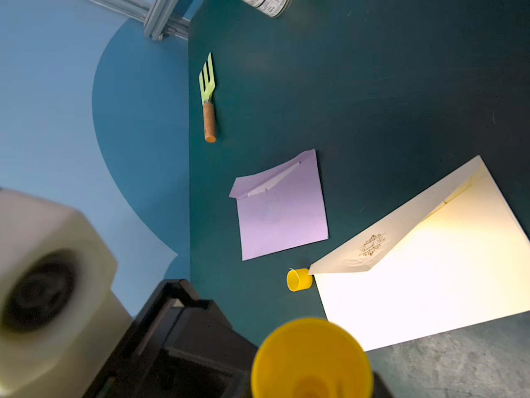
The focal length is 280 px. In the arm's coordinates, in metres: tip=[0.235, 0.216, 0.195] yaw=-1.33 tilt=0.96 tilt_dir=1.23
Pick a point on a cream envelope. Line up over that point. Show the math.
Cream envelope: at (460, 272)
Going straight down, the gripper lands at: (493, 305)
Gap right in the picture ≈ -0.022 m
Gap up in the picture ≈ 0.022 m
Picture right, in the arm's axes = (cos(yaw), sin(yaw)) = (cos(-1.33), sin(-1.33)) = (0.238, -0.971)
Picture up, in the arm's axes = (-sin(yaw), cos(yaw)) = (0.971, 0.238)
Move = gap right × picture right + gap up × picture up = -0.022 × (0.238, -0.971) + 0.022 × (0.971, 0.238) = (0.016, 0.027) m
Goal = tip + move = (0.235, 0.216) + (0.016, 0.027) = (0.251, 0.243) m
Length of the move = √(0.016² + 0.027²) = 0.031 m
Already lined up (within 0.02 m)? 0.031 ≥ 0.02, so no
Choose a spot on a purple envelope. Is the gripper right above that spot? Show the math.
Purple envelope: at (278, 197)
Going straight down, the gripper lands at: (493, 305)
Gap right in the picture ≈ -0.273 m
Gap up in the picture ≈ 0.101 m
Picture right, in the arm's axes = (cos(yaw), sin(yaw)) = (cos(-1.33), sin(-1.33)) = (0.238, -0.971)
Picture up, in the arm's axes = (-sin(yaw), cos(yaw)) = (0.971, 0.238)
Move = gap right × picture right + gap up × picture up = -0.273 × (0.238, -0.971) + 0.101 × (0.971, 0.238) = (0.033, 0.289) m
Goal = tip + move = (0.235, 0.216) + (0.033, 0.289) = (0.268, 0.505) m
Length of the move = √(0.033² + 0.289²) = 0.291 m
Lined up (within 0.02 m)? 0.291 ≥ 0.02, so no
